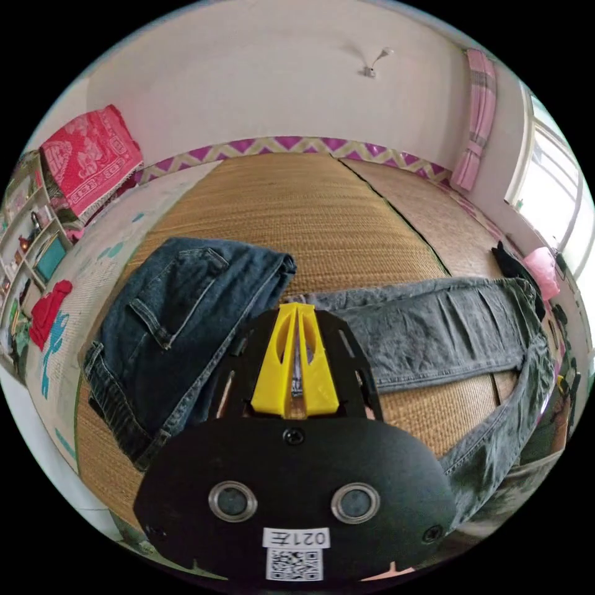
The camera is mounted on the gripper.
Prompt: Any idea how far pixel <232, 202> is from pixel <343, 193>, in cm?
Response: 50.7 centimetres.

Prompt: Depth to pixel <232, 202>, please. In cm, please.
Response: 66.0 centimetres.

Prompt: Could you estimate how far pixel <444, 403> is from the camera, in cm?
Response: 23.7 centimetres.

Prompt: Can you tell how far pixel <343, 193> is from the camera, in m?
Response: 0.723 metres.

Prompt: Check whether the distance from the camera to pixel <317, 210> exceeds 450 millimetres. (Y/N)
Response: Y.

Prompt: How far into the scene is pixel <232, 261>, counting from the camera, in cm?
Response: 29.7 centimetres.

